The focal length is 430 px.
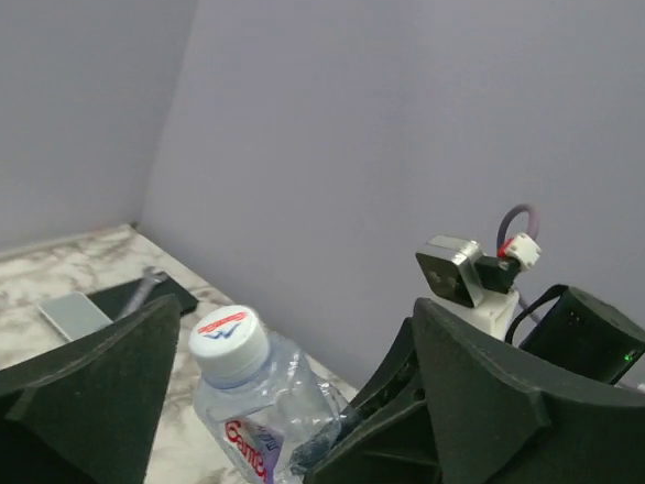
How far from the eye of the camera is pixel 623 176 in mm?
583

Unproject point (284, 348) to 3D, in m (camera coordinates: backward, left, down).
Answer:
(-0.195, 0.017, 0.048)

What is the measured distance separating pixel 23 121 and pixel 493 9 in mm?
696

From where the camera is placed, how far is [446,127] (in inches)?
26.06

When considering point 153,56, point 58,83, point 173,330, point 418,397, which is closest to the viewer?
point 173,330

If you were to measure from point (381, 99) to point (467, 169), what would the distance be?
17.6 cm

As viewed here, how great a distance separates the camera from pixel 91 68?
68.0 centimetres

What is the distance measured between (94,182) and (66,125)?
0.135 m

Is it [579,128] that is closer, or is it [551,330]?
[551,330]

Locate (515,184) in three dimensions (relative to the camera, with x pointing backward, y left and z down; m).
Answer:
(-0.640, -0.285, -0.085)

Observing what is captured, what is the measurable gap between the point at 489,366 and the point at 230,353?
4.37 inches

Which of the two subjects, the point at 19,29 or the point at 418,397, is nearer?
the point at 418,397

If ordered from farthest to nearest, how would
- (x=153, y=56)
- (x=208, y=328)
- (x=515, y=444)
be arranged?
(x=153, y=56) → (x=208, y=328) → (x=515, y=444)

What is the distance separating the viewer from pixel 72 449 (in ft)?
0.268

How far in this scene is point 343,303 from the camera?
804 millimetres

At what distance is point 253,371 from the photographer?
0.586 feet

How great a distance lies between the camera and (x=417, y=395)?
25.1 cm

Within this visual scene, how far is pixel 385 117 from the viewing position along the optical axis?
697 mm

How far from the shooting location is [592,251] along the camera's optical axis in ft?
2.027

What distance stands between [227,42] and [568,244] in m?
0.664

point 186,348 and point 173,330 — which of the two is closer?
point 173,330

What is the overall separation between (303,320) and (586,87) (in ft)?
1.956

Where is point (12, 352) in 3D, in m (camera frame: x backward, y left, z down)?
(-0.556, 0.412, 0.147)
